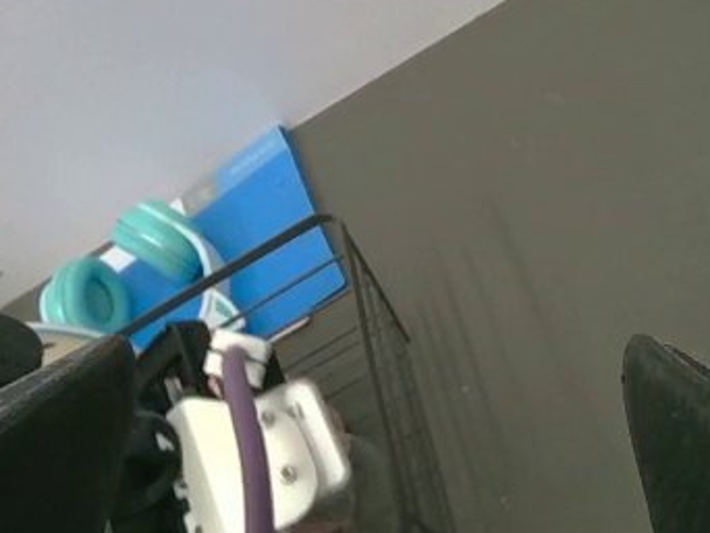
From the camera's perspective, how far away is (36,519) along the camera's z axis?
110 mm

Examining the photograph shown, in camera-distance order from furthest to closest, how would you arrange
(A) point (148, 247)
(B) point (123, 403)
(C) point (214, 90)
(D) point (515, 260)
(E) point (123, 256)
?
(E) point (123, 256), (C) point (214, 90), (A) point (148, 247), (D) point (515, 260), (B) point (123, 403)

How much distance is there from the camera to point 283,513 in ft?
0.902

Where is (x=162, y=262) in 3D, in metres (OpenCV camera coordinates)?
(-0.170, -0.004, 0.732)

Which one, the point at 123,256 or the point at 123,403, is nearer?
the point at 123,403

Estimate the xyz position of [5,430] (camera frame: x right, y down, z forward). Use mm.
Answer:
(-42, 20, 101)

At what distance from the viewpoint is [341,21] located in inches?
29.76

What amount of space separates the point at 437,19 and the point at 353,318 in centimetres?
31.7

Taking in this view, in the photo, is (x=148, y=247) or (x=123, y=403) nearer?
(x=123, y=403)

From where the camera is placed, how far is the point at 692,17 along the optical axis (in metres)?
0.611

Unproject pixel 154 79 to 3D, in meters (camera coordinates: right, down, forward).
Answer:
(-0.188, -0.177, 0.773)

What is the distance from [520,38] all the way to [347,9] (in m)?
0.162

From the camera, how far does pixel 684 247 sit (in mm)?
508

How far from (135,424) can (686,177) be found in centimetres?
39.1

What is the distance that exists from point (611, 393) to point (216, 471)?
27.5 centimetres

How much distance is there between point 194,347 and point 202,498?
0.209 ft

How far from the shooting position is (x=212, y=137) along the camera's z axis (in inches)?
32.62

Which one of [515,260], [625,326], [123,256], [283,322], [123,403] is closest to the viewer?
[123,403]

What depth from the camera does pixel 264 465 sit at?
27.2cm

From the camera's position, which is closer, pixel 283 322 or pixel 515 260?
pixel 515 260

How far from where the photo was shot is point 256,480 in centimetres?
27.0

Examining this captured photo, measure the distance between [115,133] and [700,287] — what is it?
0.571m

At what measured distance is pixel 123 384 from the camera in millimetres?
146
